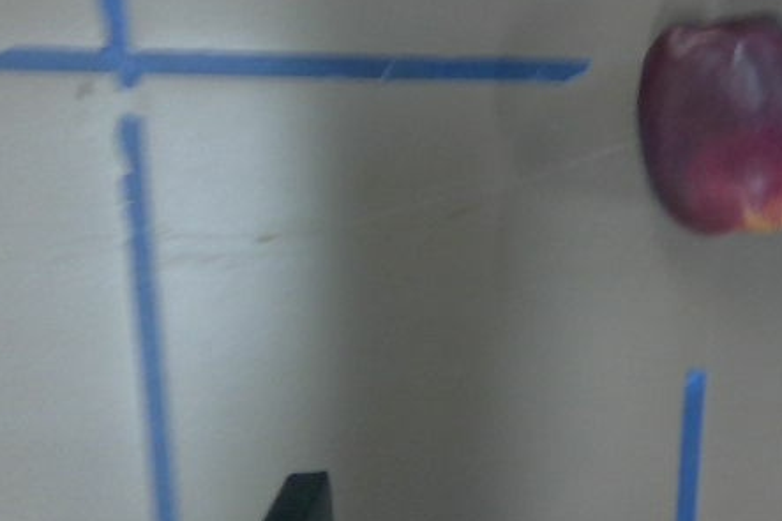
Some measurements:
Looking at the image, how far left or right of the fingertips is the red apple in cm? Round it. I'd say 7 centimetres to the right.
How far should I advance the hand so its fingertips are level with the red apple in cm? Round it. The red apple is 14 centimetres ahead.
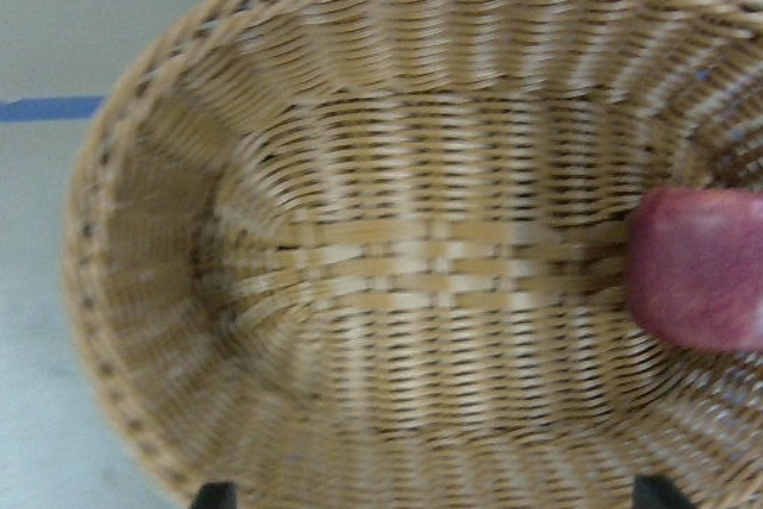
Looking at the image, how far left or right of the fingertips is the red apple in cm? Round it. I'd say 12 centimetres to the right.
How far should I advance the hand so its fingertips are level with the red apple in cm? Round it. The red apple is 11 centimetres ahead.
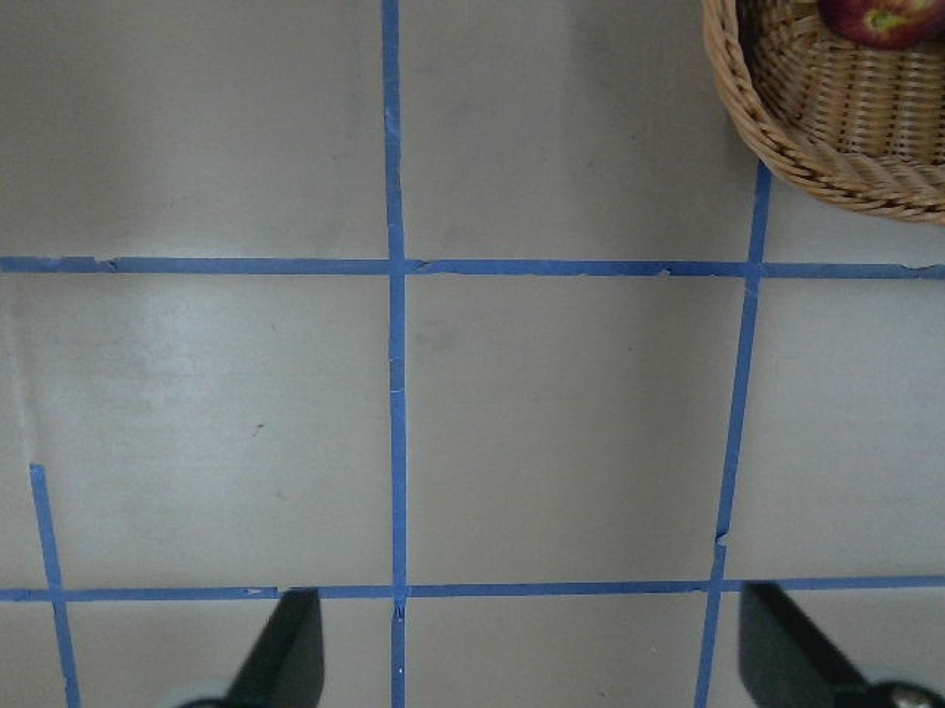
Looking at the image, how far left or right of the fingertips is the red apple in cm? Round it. I'd say 21 centimetres to the right.
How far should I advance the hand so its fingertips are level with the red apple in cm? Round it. The red apple is 24 centimetres ahead.
